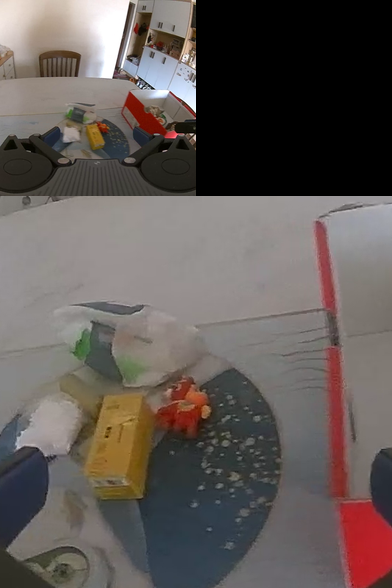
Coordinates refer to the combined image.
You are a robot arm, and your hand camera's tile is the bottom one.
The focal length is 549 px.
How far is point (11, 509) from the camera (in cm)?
10.7
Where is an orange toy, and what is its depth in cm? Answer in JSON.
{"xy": [182, 405], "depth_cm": 38.9}
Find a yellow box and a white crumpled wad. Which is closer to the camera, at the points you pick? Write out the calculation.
Yellow box: at (120, 445), depth ≈ 35.6 cm
White crumpled wad: at (52, 425), depth ≈ 40.0 cm
Depths: 35.6 < 40.0
Answer: yellow box
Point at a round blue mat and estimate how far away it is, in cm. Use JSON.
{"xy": [225, 473], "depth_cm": 35.5}
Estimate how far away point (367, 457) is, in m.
0.330
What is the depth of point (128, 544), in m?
0.332
